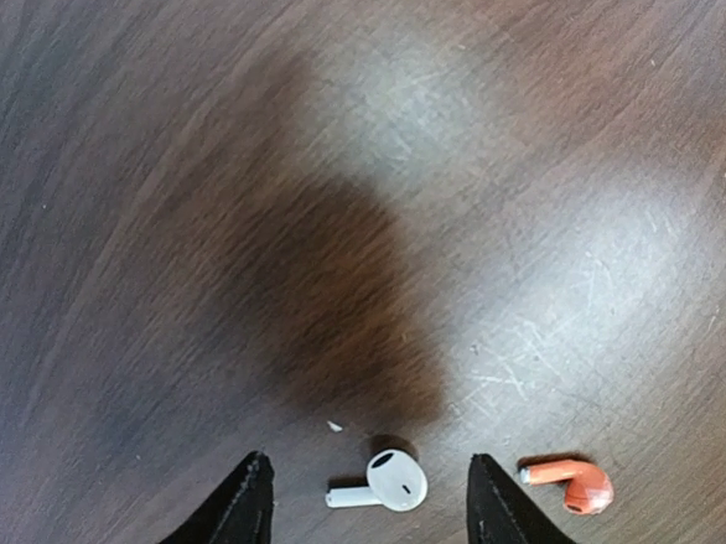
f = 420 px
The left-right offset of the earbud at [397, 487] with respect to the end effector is 0.8 cm right.
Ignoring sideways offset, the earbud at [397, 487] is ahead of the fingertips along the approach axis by 1.1 cm.
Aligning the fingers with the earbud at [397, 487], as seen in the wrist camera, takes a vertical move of 2.1 cm down.
